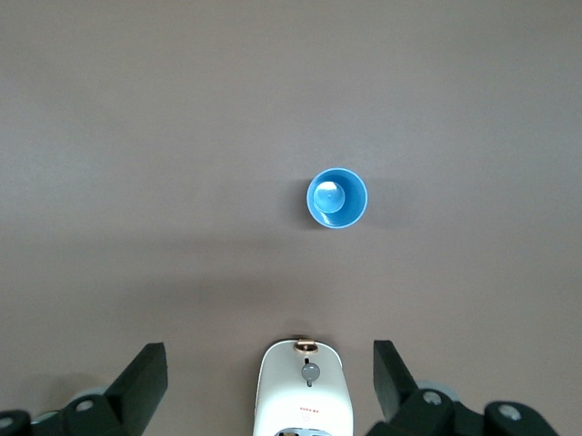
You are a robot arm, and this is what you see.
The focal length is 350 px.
[request] Operator check: the cup left or right of TCP?
[reply] right
[request] Looking down the gripper's axis, how far ahead of the tips is the cup, in inches?
[reply] 16 inches
